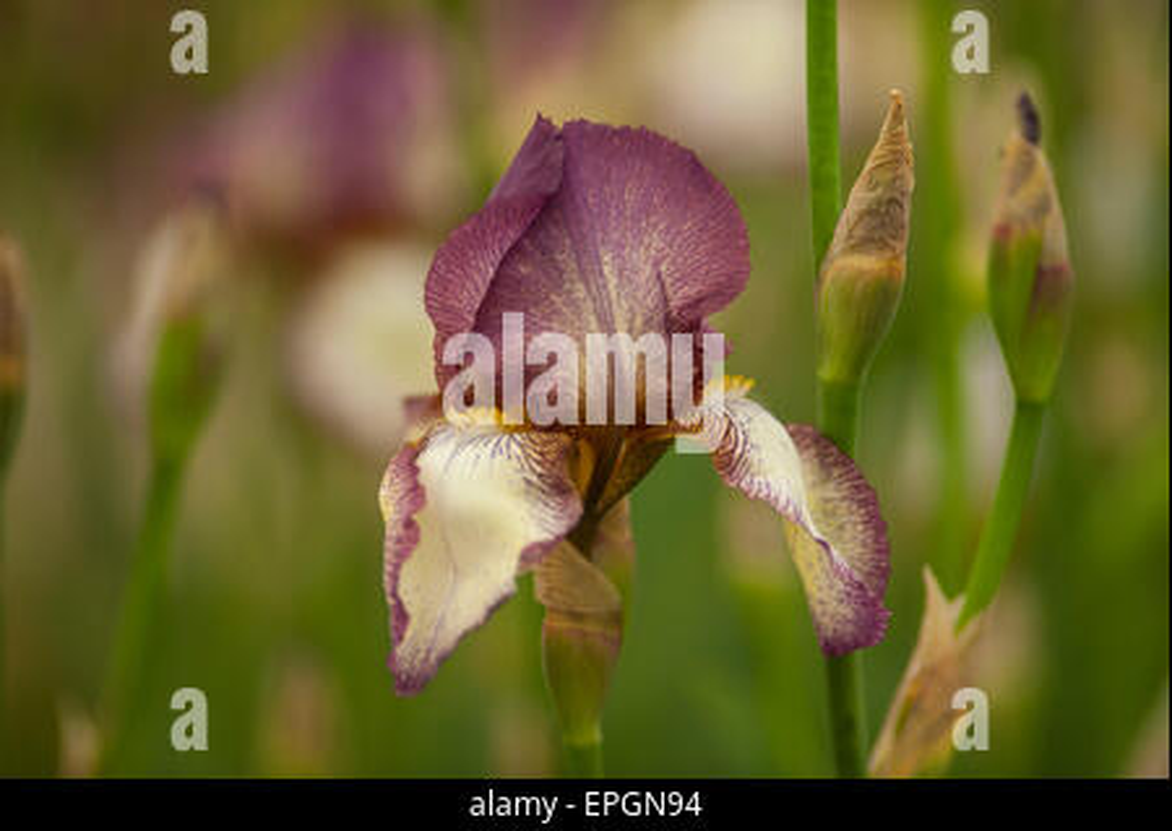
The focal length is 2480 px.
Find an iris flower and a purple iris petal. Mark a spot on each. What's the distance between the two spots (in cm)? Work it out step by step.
Iris flower: at (569, 478), depth ~ 43.3 cm
Purple iris petal: at (592, 240), depth ~ 43.1 cm
Offset across the image ~ 4.2 cm
Depth offset = 43.3 - 43.1 = 0.2 cm
Distance = sqrt(offset across the image**2 + depth offset**2) = sqrt(4.2**2 + 0.2**2) = 4.2 cm
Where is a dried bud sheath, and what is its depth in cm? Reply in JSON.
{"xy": [1030, 264], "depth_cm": 46.8}
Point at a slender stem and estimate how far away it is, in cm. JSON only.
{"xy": [850, 662], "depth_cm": 44.5}
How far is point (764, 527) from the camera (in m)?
0.64
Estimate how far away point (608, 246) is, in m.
0.43
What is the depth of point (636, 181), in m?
0.43
